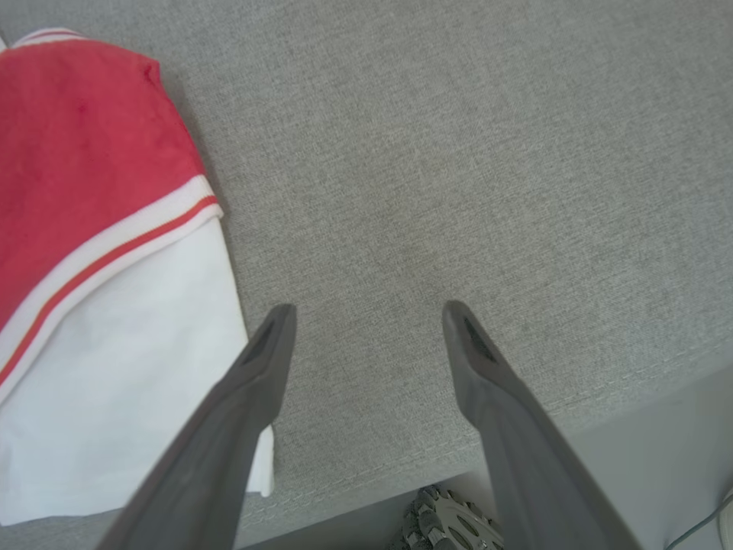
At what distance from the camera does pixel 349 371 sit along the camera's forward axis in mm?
159

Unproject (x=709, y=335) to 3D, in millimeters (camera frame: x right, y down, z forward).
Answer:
(146, 25, 149)

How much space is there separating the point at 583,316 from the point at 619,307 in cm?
1.6

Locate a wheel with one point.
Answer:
(451,523)

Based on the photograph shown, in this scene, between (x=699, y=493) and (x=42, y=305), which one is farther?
(x=699, y=493)

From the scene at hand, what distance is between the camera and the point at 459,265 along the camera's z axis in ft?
0.52

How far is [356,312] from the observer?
0.520 ft

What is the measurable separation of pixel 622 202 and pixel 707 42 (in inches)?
3.31

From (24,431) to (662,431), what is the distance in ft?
2.27

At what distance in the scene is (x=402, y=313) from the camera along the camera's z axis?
15.8cm

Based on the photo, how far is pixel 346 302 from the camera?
0.16 metres

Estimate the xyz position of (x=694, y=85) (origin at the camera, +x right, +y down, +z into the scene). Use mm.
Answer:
(143, -83, 159)

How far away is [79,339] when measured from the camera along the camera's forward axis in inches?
6.30

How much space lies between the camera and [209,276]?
0.520ft

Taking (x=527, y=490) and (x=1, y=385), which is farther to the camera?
(x=1, y=385)

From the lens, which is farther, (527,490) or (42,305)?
(42,305)

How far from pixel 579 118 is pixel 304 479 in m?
0.20

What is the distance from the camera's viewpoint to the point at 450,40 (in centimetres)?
16.6
